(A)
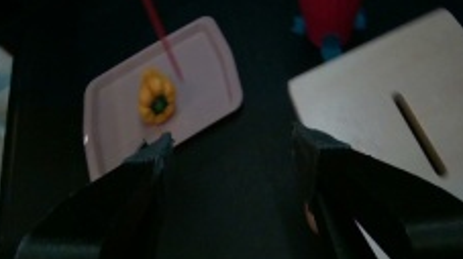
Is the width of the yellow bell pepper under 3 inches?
Yes.
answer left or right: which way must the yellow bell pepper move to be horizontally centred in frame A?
Right.
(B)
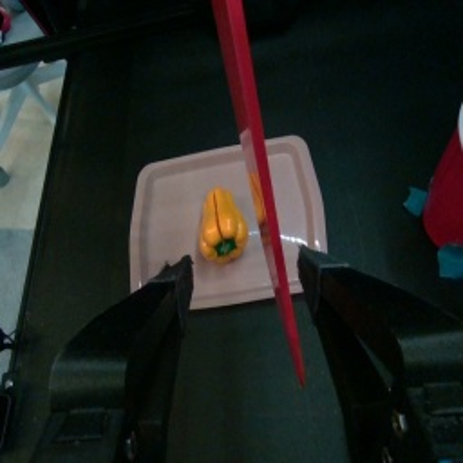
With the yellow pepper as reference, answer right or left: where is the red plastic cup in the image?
Right.
